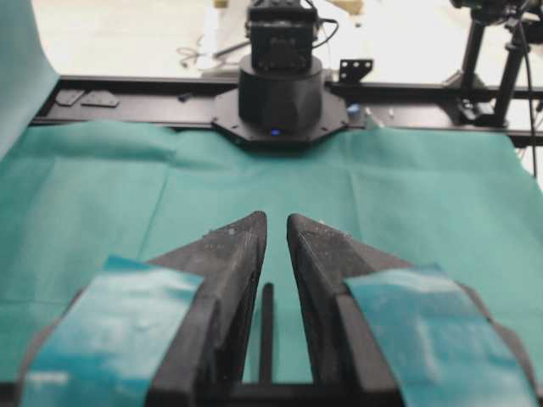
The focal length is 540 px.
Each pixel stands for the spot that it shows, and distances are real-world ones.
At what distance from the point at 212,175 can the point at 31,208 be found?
22.4cm

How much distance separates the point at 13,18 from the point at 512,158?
773 mm

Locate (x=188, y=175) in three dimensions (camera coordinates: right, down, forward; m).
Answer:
(-0.096, -0.031, 0.707)

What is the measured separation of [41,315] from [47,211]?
0.16 meters

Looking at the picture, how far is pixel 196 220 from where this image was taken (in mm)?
653

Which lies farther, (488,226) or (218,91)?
(218,91)

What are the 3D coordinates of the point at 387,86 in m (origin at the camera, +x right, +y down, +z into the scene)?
(0.222, -0.203, 0.959)

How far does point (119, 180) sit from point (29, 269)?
17.2 cm

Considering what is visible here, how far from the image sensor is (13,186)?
683 millimetres

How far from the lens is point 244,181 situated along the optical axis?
2.344 ft

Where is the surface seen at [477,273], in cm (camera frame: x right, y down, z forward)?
(23.1, 7.9, 57.9)

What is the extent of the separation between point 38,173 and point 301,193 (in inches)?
13.54

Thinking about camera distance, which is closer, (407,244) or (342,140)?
(407,244)

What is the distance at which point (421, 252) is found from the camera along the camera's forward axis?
611 millimetres

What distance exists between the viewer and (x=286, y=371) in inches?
18.18

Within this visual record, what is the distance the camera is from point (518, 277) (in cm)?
57.5

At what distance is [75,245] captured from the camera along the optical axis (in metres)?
0.59

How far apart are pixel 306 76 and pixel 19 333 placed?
46.5cm

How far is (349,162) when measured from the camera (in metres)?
0.75

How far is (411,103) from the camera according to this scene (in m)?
0.97

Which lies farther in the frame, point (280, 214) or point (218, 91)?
point (218, 91)
